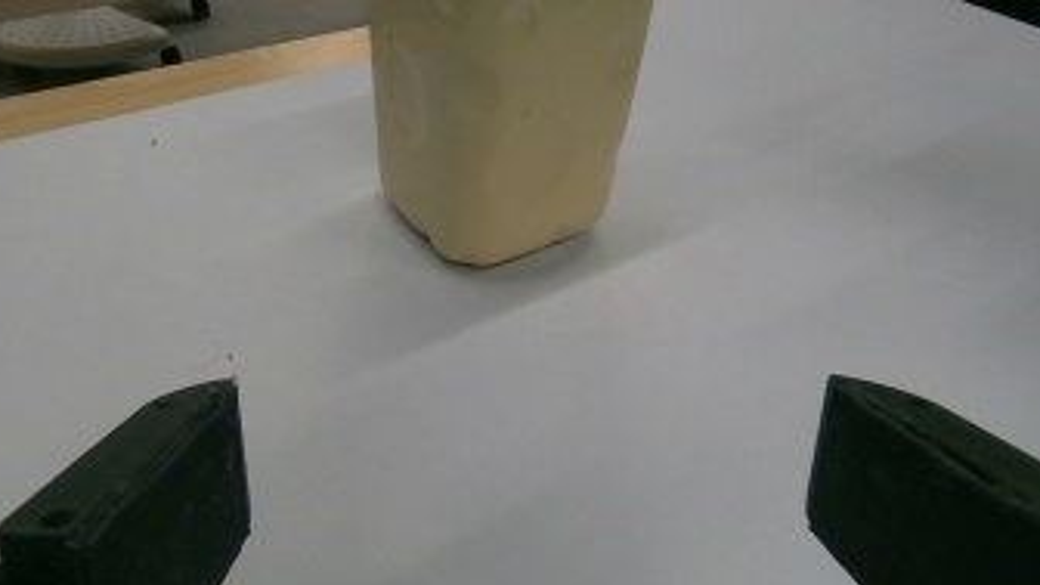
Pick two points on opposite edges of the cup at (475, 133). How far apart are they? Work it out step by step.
True size ≈ 9.5 cm
Edge pixels: (379, 133), (623, 133)
Size in pixels = 623 − 379 = 244 px
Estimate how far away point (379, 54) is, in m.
0.25
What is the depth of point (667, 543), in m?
0.20
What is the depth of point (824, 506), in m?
0.09
